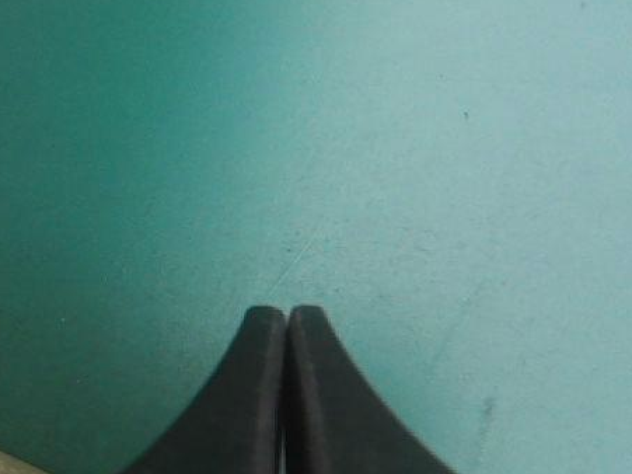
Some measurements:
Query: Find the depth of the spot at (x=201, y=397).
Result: approximately 9.0 centimeters
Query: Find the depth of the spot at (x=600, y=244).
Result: approximately 34.5 centimeters
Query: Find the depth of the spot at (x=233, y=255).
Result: approximately 36.1 centimeters
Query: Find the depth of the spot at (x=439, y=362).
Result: approximately 34.3 centimeters
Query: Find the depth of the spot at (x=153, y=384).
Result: approximately 35.4 centimeters
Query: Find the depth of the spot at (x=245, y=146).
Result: approximately 36.9 centimeters
